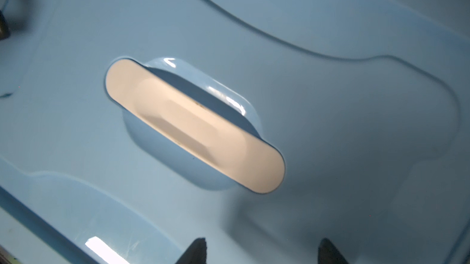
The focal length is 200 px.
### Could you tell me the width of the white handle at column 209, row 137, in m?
0.024 meters

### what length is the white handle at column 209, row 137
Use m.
0.114 meters

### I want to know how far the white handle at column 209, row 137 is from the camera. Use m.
0.109 meters

